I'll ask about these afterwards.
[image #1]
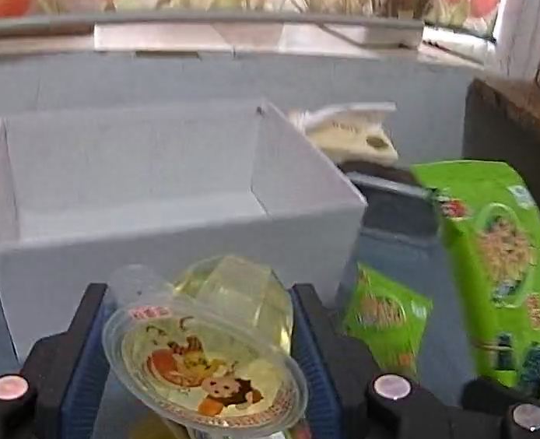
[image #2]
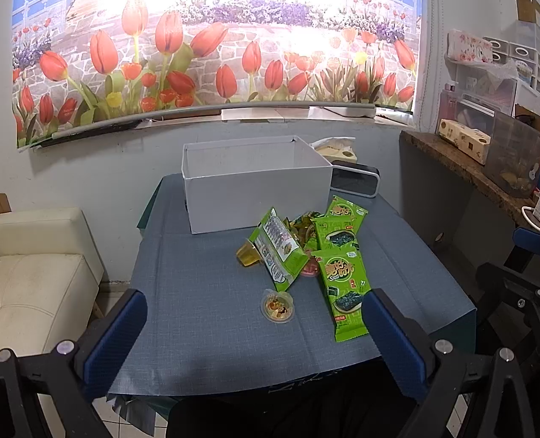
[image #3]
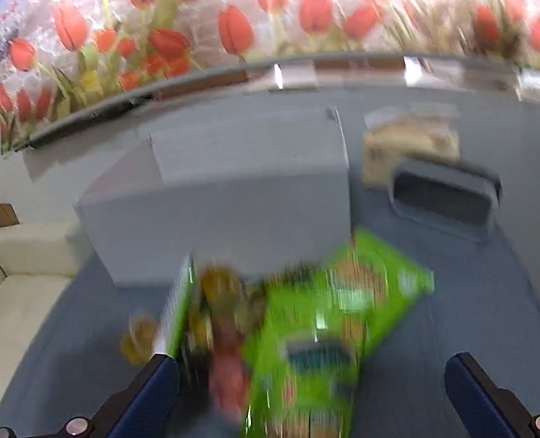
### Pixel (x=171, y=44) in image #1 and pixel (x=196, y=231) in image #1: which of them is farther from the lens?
Pixel (x=171, y=44) in image #1.

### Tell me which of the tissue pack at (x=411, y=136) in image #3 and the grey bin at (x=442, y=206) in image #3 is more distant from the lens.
The tissue pack.

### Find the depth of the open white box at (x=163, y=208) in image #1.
21.0 inches.

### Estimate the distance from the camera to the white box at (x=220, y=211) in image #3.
11.4 inches.

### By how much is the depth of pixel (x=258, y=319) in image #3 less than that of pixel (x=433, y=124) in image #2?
25.1 inches.

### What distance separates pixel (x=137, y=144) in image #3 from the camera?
17.4 inches.

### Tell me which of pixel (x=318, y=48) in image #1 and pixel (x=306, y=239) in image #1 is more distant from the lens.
Pixel (x=318, y=48) in image #1.

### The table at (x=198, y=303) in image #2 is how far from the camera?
14.4 inches.

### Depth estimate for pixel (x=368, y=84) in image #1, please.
29.8 inches.

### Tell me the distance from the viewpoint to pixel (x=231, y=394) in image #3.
8.3 inches.

